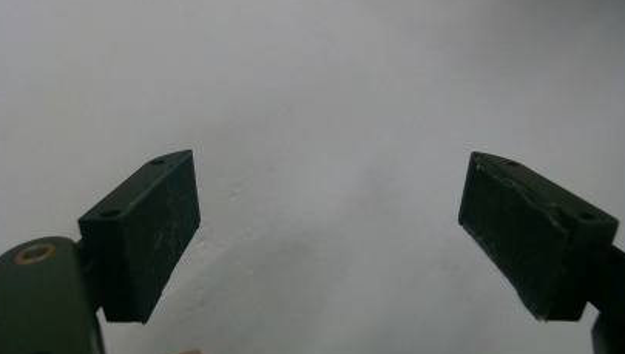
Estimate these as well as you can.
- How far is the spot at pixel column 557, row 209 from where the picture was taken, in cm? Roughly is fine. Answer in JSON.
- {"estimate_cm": 7}
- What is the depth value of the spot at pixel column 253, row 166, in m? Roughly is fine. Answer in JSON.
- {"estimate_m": 0.15}
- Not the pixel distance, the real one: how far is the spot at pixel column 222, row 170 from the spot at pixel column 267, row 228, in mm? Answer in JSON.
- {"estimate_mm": 34}
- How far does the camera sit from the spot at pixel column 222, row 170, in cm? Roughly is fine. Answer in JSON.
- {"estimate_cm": 15}
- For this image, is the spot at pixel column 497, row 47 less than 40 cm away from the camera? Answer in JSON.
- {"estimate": true}
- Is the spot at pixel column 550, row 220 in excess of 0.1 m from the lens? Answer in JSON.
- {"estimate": false}
